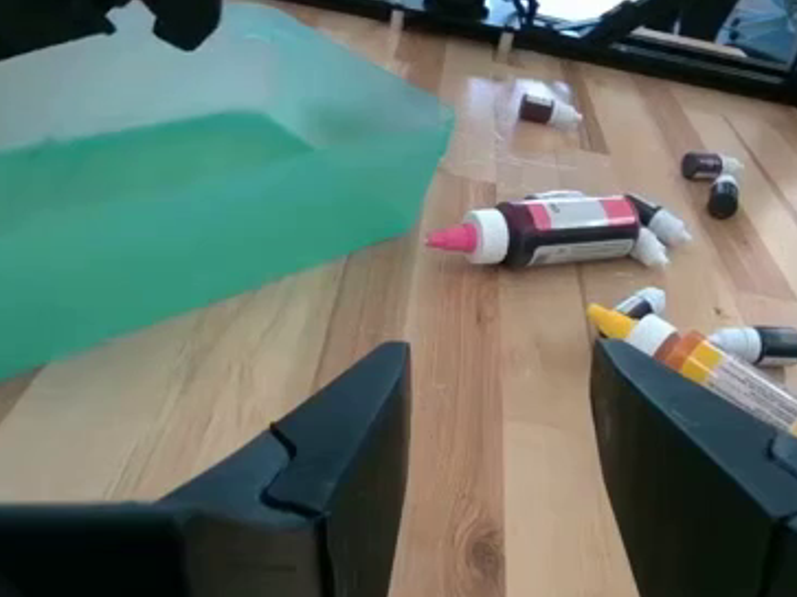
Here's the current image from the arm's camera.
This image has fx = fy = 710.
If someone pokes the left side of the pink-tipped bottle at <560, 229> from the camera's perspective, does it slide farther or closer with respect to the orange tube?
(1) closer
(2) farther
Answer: (1) closer
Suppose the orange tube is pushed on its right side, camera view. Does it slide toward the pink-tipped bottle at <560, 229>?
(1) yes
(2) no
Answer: (1) yes
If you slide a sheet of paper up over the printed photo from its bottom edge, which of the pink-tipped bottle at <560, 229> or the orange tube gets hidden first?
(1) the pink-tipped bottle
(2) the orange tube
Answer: (2) the orange tube
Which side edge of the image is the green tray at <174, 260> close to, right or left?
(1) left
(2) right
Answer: (1) left
